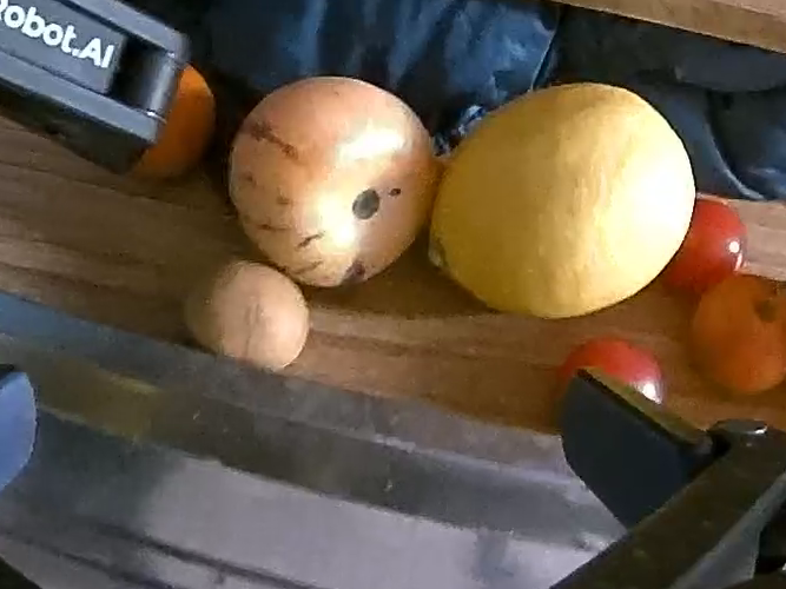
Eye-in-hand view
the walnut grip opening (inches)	1.1
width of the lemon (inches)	2.1
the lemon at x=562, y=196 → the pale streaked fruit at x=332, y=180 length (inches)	2.0
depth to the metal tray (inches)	7.8
